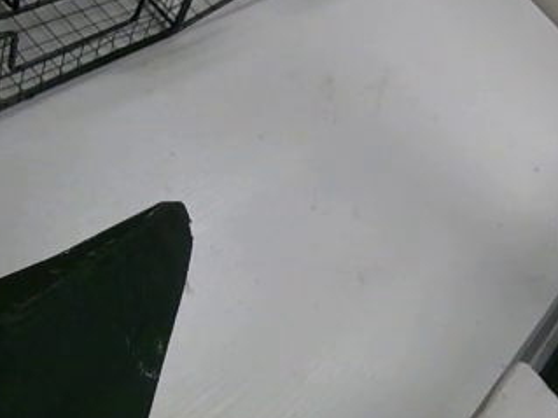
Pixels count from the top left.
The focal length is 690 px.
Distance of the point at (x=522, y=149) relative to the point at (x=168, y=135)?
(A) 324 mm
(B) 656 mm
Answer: (A) 324 mm
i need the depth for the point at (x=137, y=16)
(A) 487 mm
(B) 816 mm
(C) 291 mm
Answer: (A) 487 mm
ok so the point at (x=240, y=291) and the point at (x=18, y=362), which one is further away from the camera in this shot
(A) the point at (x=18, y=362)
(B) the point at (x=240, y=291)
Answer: (B) the point at (x=240, y=291)
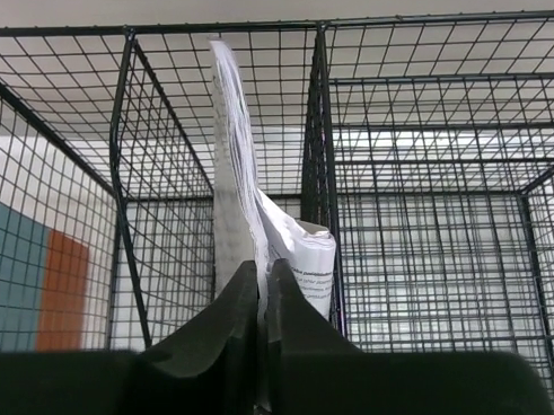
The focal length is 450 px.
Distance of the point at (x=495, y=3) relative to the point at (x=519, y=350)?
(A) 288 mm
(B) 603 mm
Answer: (A) 288 mm
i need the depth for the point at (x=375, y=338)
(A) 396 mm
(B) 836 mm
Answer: (A) 396 mm
